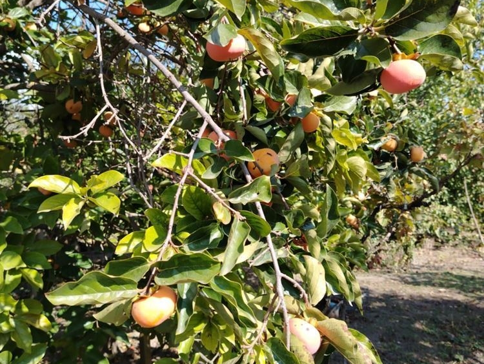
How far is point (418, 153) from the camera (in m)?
2.35
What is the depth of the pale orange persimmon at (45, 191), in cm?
149.5
